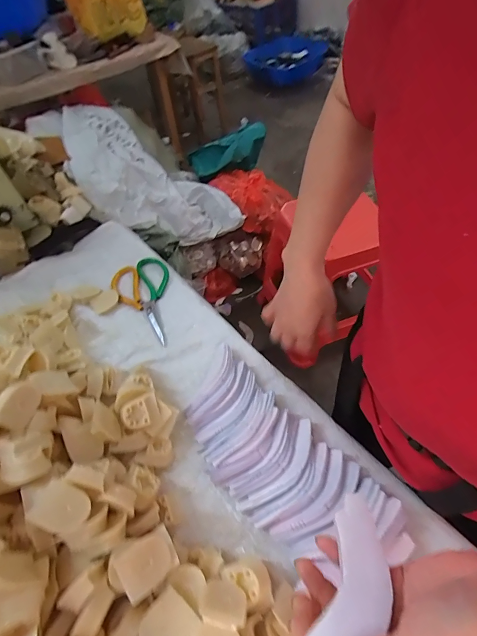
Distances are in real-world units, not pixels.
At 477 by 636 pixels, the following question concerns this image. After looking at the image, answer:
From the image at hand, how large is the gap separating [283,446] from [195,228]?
1089 millimetres

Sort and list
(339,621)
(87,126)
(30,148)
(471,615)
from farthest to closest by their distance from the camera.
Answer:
(87,126) > (30,148) > (339,621) > (471,615)

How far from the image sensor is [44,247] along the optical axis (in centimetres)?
71.8

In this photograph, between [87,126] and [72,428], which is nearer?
[72,428]

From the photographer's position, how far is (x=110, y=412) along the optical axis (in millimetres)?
434

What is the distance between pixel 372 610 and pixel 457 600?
52 millimetres

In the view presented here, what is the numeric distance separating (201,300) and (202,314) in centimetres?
3.5

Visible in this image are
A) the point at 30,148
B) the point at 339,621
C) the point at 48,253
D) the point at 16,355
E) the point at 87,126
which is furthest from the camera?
the point at 87,126

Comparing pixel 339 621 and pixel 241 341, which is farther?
pixel 241 341

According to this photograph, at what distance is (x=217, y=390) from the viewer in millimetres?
483

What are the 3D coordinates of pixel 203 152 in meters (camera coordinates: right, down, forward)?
(-0.150, -0.714, 1.553)

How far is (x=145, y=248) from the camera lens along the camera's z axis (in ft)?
2.387

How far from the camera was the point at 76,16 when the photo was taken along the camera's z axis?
4.921ft

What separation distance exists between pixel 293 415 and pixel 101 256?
493 mm

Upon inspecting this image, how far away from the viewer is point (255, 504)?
1.325 feet

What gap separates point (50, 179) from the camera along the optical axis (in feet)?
2.754

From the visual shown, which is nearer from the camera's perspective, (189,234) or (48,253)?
(48,253)

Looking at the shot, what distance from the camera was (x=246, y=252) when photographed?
4.878ft

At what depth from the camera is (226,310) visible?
1.532 meters

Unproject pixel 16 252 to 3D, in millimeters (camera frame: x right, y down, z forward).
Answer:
(-421, -124, 681)

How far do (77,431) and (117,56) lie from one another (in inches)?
63.91

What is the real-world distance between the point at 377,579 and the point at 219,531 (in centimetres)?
21.8

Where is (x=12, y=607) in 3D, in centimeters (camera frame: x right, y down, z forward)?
(-17.4, 22.4, 27.8)
